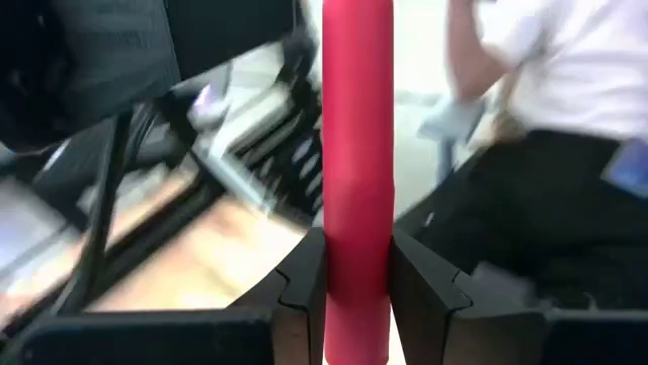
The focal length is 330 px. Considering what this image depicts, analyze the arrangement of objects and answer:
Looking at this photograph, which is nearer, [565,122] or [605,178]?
[605,178]

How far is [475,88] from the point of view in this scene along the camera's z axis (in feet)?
2.300

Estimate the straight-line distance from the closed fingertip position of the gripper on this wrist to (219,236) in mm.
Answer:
401

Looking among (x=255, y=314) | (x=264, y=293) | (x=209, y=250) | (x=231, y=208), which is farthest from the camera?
(x=231, y=208)

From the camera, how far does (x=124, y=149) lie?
0.416 m

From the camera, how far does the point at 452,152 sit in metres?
0.815

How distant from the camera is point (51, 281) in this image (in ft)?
1.553

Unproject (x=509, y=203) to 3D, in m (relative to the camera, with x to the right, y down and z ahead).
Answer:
(0.326, 0.032, 0.581)

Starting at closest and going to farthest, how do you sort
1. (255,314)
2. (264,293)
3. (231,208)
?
(255,314) → (264,293) → (231,208)

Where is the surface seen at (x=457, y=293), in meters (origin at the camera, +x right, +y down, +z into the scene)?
(0.026, 0.021, 0.064)

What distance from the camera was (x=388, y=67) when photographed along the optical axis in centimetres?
9.1

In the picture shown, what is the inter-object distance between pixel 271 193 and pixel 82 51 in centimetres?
52.4

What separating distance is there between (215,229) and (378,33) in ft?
1.473

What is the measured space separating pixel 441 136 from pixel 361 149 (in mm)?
621

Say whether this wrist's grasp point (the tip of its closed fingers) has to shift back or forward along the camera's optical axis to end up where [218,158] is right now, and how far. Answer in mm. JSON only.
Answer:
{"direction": "forward", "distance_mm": 373}

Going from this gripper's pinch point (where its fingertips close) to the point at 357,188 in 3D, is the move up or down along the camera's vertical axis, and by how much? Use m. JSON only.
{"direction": "up", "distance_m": 0.018}

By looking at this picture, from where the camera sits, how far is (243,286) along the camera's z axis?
1.288 ft

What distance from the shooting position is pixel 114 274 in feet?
1.472

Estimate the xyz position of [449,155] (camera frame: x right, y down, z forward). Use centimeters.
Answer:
(30.5, -7.5, 81.8)

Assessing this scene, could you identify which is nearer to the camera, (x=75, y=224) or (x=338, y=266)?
(x=338, y=266)

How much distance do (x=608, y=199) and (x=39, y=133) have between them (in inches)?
26.21

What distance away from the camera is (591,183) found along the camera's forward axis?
0.529 m

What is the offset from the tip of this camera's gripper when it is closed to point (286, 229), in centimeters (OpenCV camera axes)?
(-6.6, 4.1, 33.7)

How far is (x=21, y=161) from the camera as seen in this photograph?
0.579 m

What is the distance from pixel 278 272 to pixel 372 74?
5.6 cm

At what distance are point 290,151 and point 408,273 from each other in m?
0.544

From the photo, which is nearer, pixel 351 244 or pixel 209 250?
pixel 351 244
